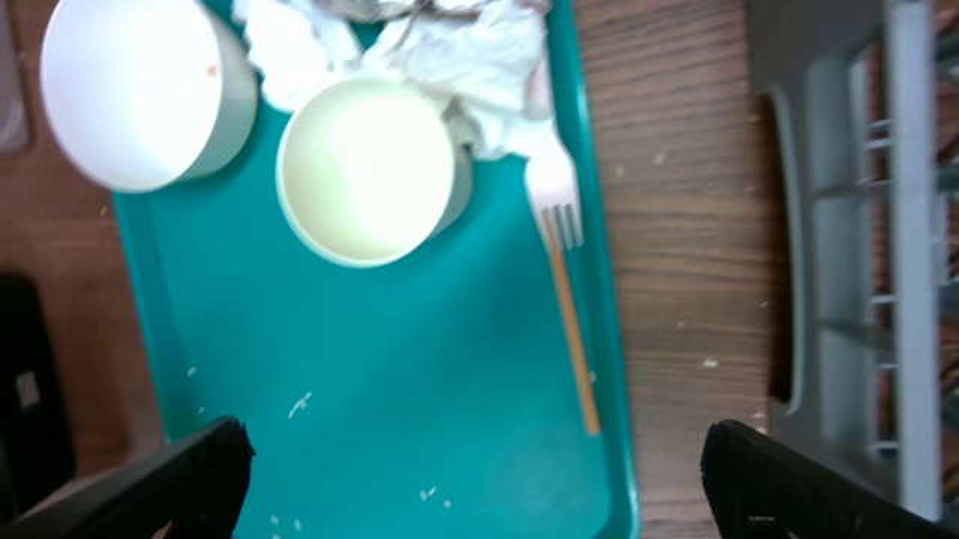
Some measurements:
What's the vertical misalignment between the gripper heading and the fork, seen in the wrist cam? Answer in mm.
5 mm up
What up/down adjustment of the end effector, in its own frame, centers it on the small white bowl at (375, 180)? Answer in mm.
16 mm up
am i left of the small white bowl at (375, 180)
no
From this vantage point, how far off is the fork? Answer in mm.
251 mm
how much further forward from the jaw tips to the small white bowl at (375, 180)
Answer in mm.
142 mm
